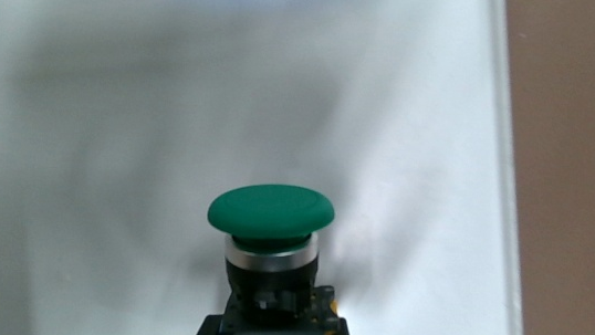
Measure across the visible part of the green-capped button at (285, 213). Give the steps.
Actual size ≈ 3.9 cm
Edge pixels: (208, 213), (333, 213)
Apparent size = 333 - 208 = 125 px
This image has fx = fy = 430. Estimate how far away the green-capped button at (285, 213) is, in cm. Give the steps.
Distance = focal length × actual size / apparent size = 430 × 3.9 / 125 = 13.4 cm
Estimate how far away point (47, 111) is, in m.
0.182
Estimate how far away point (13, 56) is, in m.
0.181
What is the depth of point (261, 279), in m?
0.129
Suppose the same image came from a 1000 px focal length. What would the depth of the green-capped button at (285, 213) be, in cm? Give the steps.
Distance = focal length × actual size / apparent size = 1000 × 3.9 / 125 = 31.2 cm
